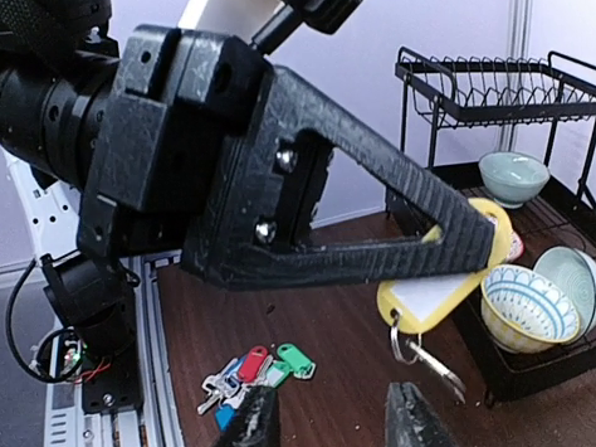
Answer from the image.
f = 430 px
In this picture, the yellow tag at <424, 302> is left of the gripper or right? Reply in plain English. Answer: To grasp the yellow tag at <424, 302>, the jaws have to slide right.
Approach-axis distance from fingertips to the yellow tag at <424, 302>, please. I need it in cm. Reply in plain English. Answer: Looking down the gripper's axis, the fingertips are behind the yellow tag at <424, 302> by 3.6cm.
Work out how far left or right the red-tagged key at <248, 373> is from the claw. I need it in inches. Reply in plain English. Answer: The off-center distance of the red-tagged key at <248, 373> from the gripper centerline is 3.2in left.
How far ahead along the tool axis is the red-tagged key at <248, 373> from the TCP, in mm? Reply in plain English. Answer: For the fingertips to be even with the red-tagged key at <248, 373>, the arm must advance 235mm.
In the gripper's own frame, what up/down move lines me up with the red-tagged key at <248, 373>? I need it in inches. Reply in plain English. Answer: The up/down move of the end effector in its own frame that lines it up with the red-tagged key at <248, 373> is 10.7in down.
